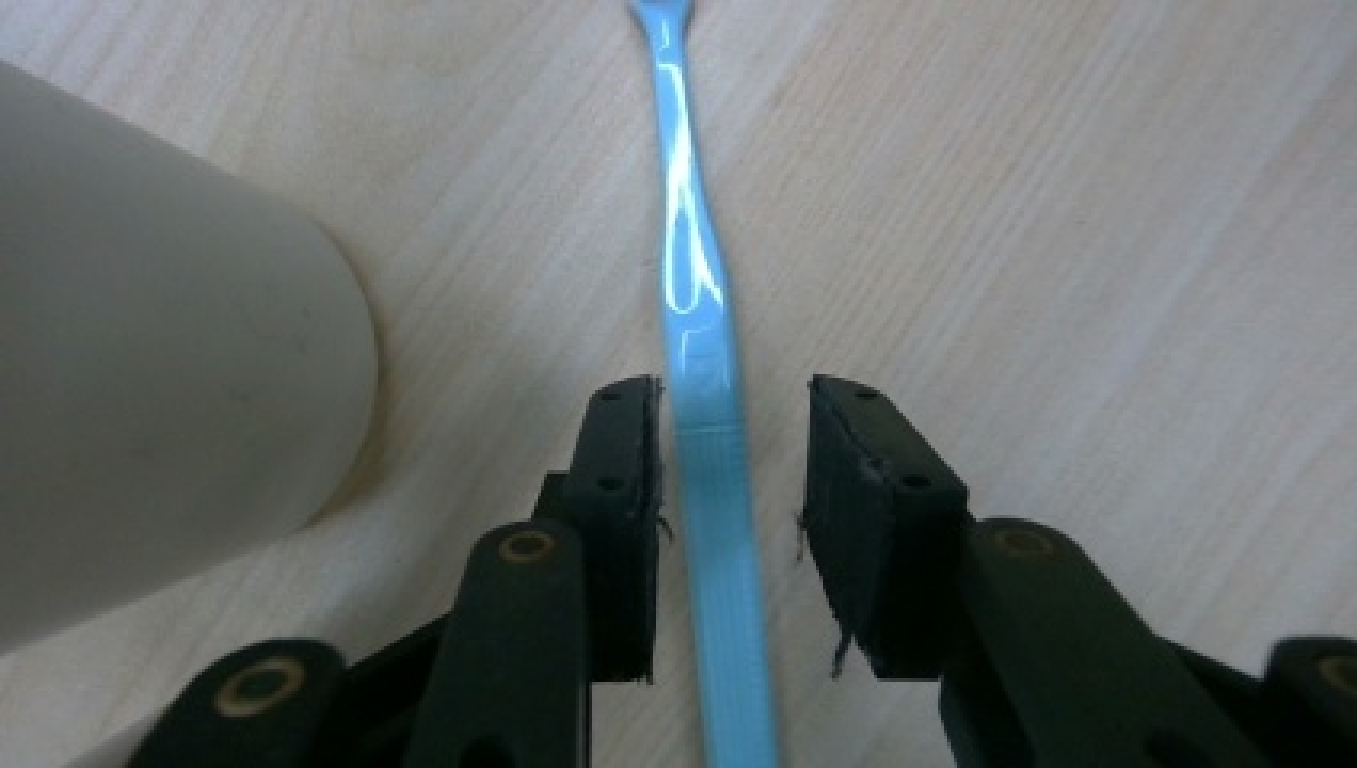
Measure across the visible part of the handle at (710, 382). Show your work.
True span ~ 1.2 cm
Edge pixels: (671, 387), (738, 380)
Span in pixels = sqrt((738 - 671)**2 + (387 - 380)**2) = 67 px
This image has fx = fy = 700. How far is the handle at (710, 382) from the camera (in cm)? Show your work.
Distance = focal length * true span / span in pixels = 700 * 1.2 / 67 = 12.5 cm
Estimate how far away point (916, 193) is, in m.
0.123
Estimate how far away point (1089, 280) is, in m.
0.122
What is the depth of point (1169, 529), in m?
0.123
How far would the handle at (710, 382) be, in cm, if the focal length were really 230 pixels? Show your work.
Distance = focal length * true span / span in pixels = 230 * 1.2 / 67 = 4.1 cm
